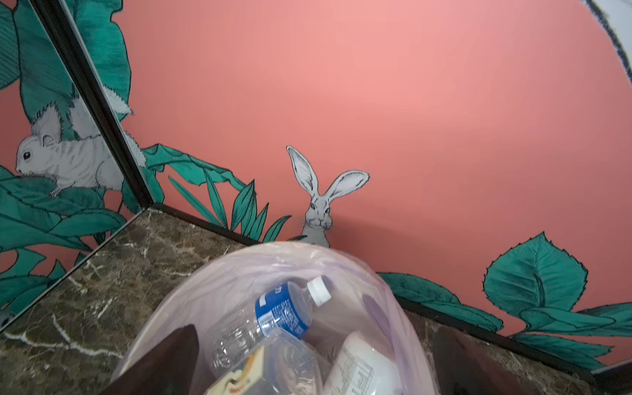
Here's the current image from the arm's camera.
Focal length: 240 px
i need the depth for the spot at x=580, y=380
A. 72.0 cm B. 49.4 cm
B. 49.4 cm
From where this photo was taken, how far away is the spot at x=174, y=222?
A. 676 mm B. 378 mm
A. 676 mm
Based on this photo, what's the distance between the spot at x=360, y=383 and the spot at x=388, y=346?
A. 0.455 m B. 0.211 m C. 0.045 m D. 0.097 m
C. 0.045 m
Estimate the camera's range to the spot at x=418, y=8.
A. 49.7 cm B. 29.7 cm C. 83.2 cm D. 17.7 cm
B. 29.7 cm
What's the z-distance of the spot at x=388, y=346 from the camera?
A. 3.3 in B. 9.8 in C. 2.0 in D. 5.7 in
B. 9.8 in
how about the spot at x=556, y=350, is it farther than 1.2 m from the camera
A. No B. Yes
A. No
